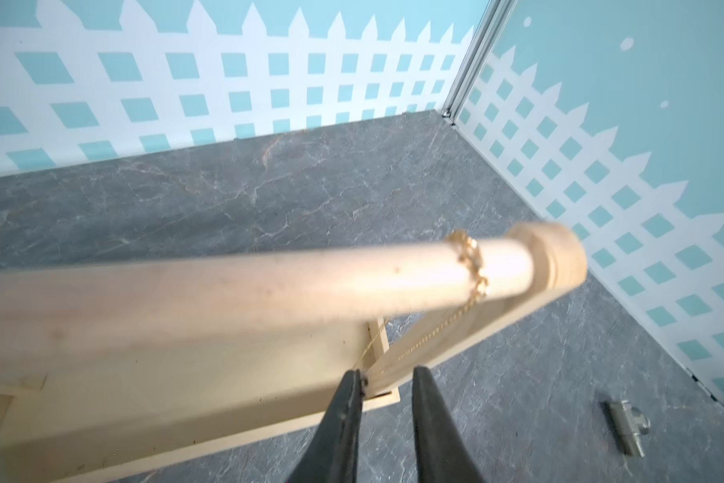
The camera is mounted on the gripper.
Reaching the round bar means the fingers travel 4.9 centimetres left, 5.8 centimetres up and 2.9 centimetres back.
